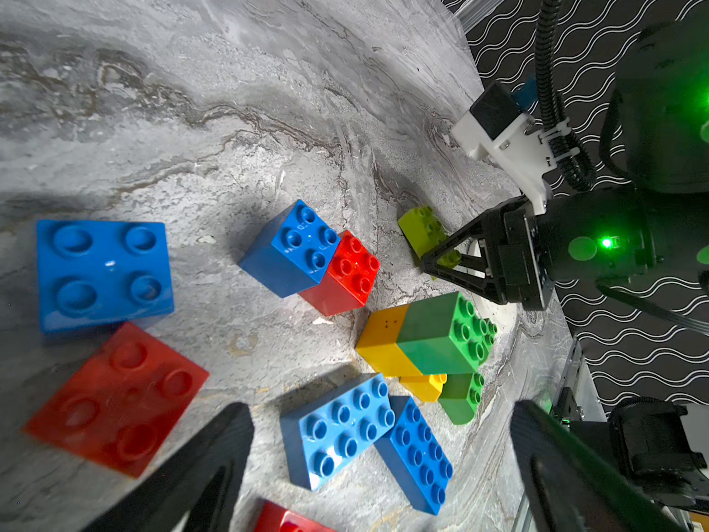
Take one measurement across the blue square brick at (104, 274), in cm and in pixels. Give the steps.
Actual size ≈ 3.1 cm
Edges: (102, 221), (107, 323)
Apparent size = √((107 − 102)² + (323 − 221)²) = 102 px
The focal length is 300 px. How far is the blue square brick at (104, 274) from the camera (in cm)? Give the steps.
Distance = focal length × actual size / apparent size = 300 × 3.1 / 102 = 9.1 cm
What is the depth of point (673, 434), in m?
0.33
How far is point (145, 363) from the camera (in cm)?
9.2
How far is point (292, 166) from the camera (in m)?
0.21
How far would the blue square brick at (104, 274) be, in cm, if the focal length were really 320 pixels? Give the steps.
Distance = focal length × actual size / apparent size = 320 × 3.1 / 102 = 9.7 cm
